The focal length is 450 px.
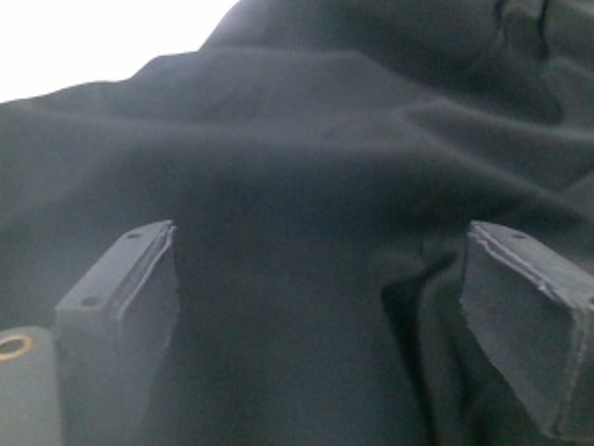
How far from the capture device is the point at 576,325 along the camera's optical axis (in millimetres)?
69

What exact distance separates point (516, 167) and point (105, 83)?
191mm

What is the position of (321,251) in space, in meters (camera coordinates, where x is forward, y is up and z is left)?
(0.181, -0.012, -0.010)

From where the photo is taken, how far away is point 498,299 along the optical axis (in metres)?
0.089

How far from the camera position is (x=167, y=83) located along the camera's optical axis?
20.7 centimetres

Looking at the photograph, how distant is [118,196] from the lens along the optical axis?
18.2 centimetres

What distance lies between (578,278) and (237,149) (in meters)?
0.142

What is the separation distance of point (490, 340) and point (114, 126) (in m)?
0.168

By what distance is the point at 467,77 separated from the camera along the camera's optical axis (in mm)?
228

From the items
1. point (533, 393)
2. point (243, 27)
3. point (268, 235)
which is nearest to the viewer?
point (533, 393)

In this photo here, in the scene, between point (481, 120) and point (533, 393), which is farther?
point (481, 120)

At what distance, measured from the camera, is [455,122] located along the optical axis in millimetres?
209

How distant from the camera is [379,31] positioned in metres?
0.231

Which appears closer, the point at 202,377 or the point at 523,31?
the point at 202,377

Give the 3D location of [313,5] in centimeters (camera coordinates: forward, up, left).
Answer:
(23.1, 11.3, -0.8)

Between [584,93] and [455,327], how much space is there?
14.4 cm

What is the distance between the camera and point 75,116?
0.192 meters

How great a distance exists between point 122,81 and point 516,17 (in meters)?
0.203

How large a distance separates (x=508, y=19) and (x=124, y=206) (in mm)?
214

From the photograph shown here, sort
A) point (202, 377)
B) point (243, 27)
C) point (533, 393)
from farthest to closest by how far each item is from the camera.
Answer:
point (243, 27) → point (202, 377) → point (533, 393)

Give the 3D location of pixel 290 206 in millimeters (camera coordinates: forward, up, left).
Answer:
(185, 7, 3)

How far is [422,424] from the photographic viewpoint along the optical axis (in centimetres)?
15.3

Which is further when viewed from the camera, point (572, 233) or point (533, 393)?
point (572, 233)
